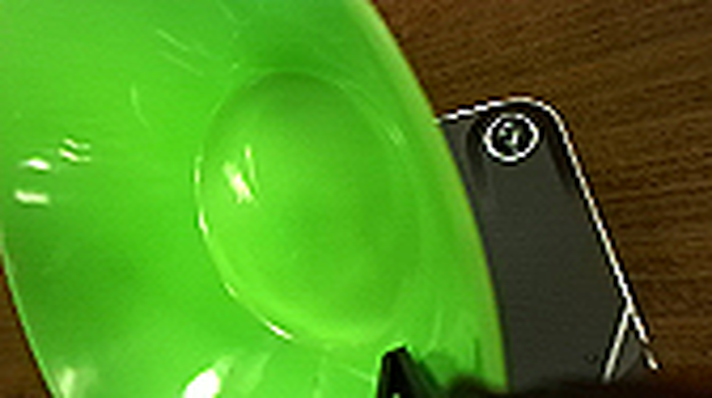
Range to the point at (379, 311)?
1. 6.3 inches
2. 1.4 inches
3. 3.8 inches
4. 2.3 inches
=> 1.
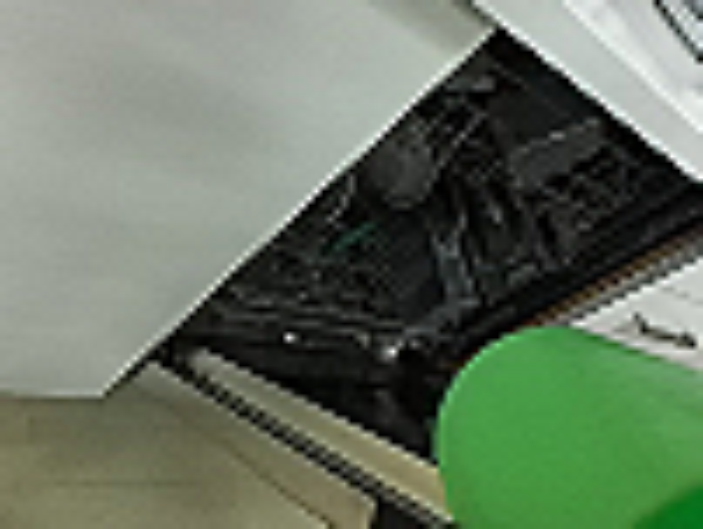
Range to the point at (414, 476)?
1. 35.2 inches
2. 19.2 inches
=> 2.
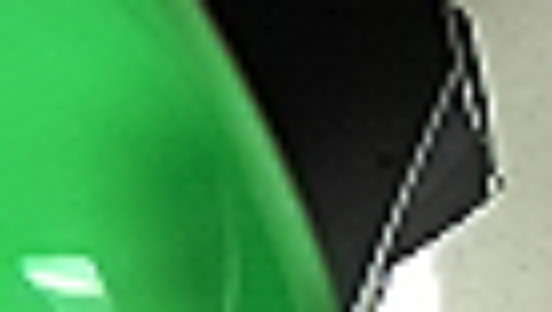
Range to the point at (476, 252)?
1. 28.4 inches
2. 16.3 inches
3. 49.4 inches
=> 1.
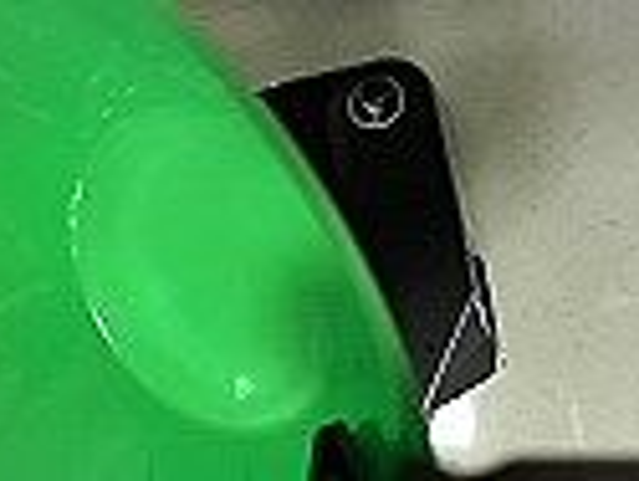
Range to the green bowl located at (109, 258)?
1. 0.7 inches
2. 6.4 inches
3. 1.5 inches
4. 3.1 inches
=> 2.
